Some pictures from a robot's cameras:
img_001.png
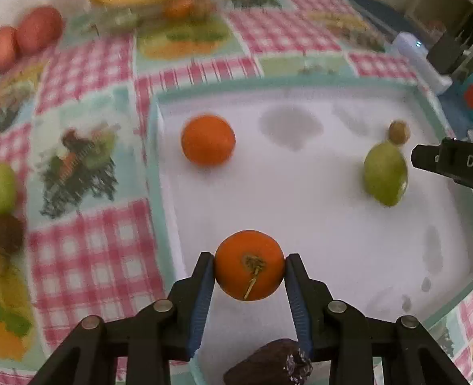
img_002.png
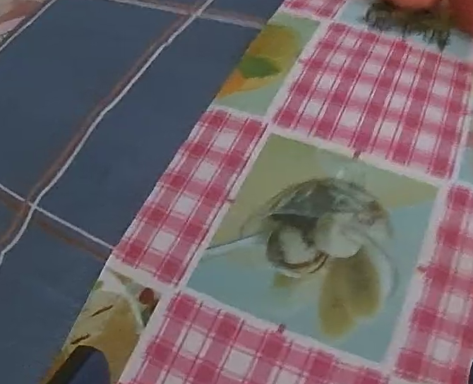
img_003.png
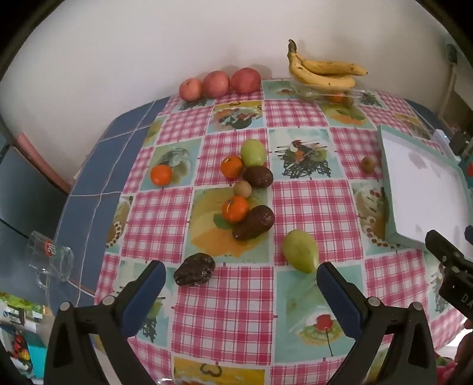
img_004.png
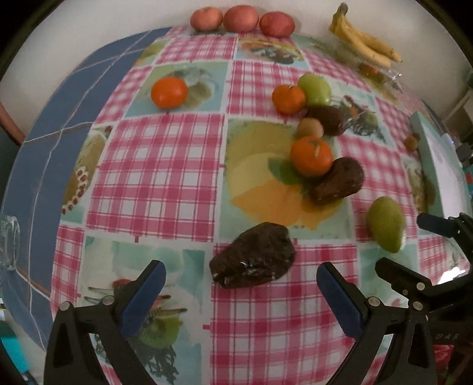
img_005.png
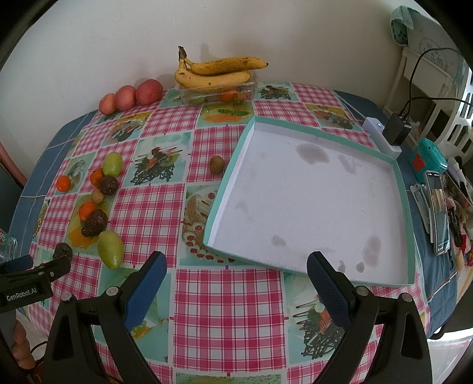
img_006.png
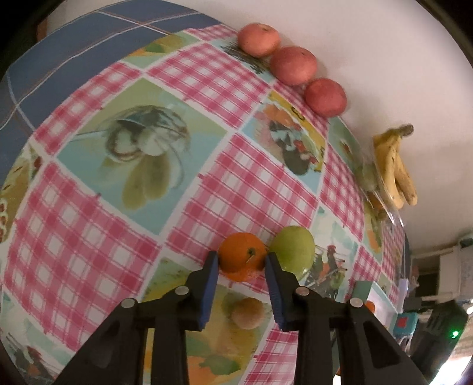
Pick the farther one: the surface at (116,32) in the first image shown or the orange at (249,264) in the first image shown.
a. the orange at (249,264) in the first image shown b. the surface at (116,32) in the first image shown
b. the surface at (116,32) in the first image shown
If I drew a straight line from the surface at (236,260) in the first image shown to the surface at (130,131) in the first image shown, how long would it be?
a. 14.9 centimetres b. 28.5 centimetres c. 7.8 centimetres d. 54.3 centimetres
a. 14.9 centimetres
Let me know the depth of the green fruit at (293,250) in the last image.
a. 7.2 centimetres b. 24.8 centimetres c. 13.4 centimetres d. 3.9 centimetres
c. 13.4 centimetres
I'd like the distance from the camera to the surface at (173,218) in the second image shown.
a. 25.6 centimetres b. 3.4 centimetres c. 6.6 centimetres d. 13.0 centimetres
a. 25.6 centimetres
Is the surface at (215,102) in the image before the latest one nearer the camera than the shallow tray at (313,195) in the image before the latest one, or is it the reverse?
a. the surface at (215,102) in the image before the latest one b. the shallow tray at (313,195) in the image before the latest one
b. the shallow tray at (313,195) in the image before the latest one
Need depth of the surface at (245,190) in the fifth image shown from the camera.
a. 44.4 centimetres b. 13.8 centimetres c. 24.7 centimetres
c. 24.7 centimetres
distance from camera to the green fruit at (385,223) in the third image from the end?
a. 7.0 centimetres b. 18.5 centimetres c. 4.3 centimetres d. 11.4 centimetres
d. 11.4 centimetres
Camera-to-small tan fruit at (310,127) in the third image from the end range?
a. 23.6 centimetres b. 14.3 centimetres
b. 14.3 centimetres
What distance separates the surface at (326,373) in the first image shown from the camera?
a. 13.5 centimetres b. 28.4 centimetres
a. 13.5 centimetres
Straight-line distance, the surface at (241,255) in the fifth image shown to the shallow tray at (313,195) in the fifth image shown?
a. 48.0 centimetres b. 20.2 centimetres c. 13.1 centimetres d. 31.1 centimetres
c. 13.1 centimetres
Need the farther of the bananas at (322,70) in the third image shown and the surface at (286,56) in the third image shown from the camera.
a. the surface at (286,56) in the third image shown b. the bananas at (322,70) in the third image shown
a. the surface at (286,56) in the third image shown
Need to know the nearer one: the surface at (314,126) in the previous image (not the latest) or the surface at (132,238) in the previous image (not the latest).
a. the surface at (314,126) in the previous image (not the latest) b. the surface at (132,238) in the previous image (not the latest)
b. the surface at (132,238) in the previous image (not the latest)
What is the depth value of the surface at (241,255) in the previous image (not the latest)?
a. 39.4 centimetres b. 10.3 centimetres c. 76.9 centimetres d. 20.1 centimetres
d. 20.1 centimetres
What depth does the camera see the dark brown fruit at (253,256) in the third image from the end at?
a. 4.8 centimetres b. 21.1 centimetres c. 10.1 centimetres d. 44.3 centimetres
c. 10.1 centimetres
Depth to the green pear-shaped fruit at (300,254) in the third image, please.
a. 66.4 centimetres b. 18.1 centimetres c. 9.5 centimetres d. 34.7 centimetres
b. 18.1 centimetres
